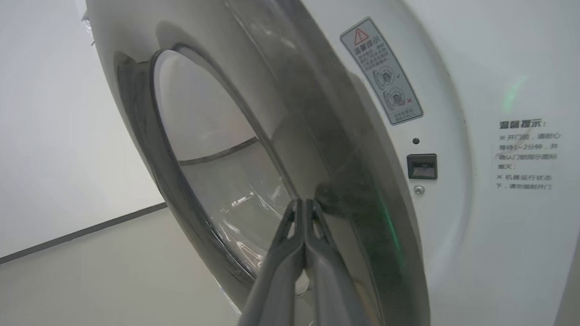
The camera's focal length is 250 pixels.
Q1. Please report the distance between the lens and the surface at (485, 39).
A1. 4.7 in.

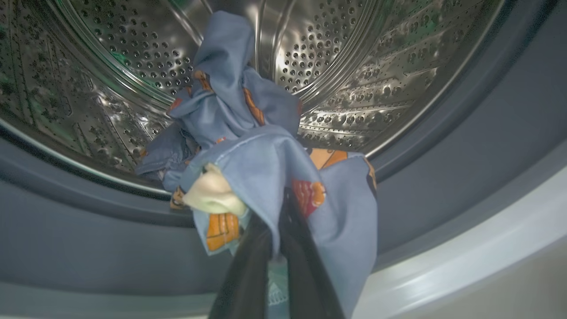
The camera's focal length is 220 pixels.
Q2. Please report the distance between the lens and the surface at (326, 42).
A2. 14.6 in.

